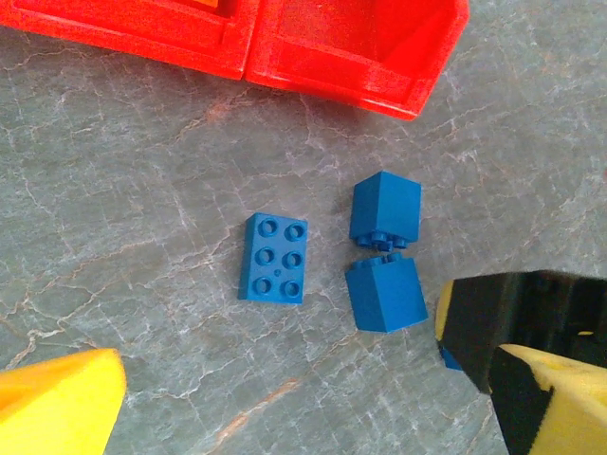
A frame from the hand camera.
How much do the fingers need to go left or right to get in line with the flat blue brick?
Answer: left 1.5 cm
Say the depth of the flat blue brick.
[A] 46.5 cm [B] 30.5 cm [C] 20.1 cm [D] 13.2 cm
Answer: [C]
